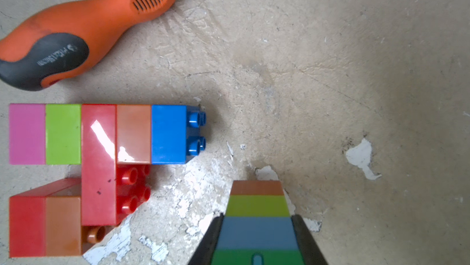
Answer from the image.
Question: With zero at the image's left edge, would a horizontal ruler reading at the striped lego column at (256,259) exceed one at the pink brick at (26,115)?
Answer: yes

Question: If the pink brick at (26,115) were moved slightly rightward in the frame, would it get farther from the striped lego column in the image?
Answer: no

